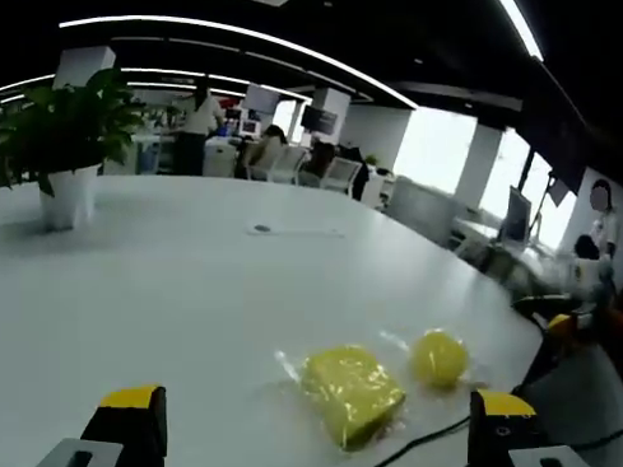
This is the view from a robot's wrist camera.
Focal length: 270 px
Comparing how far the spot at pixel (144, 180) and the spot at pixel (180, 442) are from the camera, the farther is the spot at pixel (144, 180).
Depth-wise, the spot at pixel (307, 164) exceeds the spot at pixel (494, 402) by 3.534 m.
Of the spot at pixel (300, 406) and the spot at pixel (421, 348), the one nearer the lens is the spot at pixel (300, 406).
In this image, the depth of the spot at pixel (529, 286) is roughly 0.683 m.
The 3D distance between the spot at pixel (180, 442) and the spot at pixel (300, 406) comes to 0.120 m.
